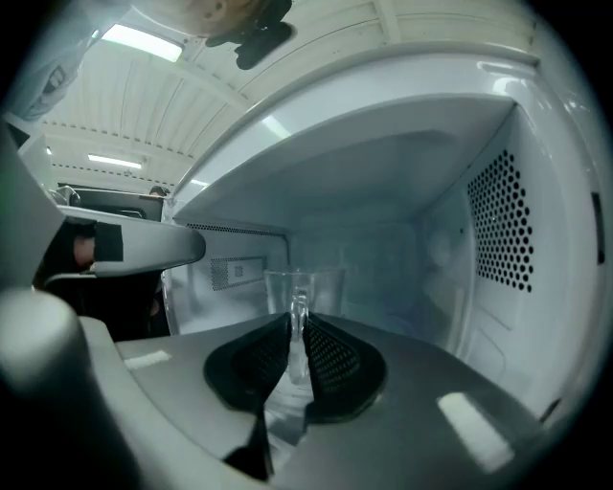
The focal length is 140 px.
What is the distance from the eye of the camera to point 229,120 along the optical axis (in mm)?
1689

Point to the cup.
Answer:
(305,293)

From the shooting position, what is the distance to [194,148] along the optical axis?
7.064 feet

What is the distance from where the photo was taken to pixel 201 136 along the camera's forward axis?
1.88 meters
